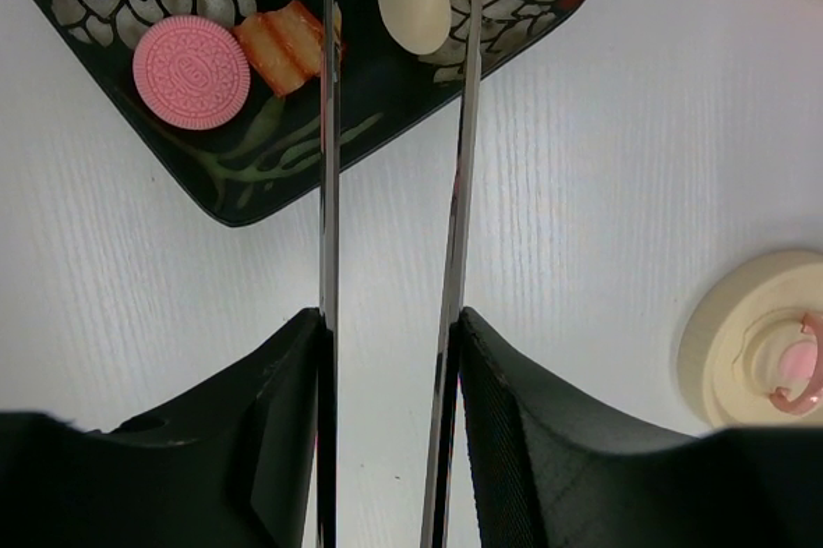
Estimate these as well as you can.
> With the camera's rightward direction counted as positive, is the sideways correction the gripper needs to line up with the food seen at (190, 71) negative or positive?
Negative
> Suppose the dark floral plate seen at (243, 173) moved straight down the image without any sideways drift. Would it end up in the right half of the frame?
No
